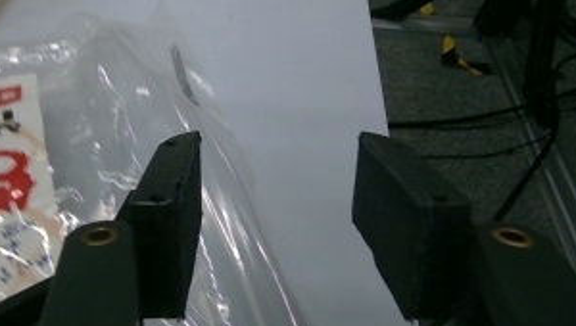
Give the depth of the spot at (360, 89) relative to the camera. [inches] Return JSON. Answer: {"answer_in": 8.4}
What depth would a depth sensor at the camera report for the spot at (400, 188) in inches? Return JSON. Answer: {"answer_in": 3.1}
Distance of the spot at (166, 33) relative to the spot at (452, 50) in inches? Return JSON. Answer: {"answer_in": 46.1}
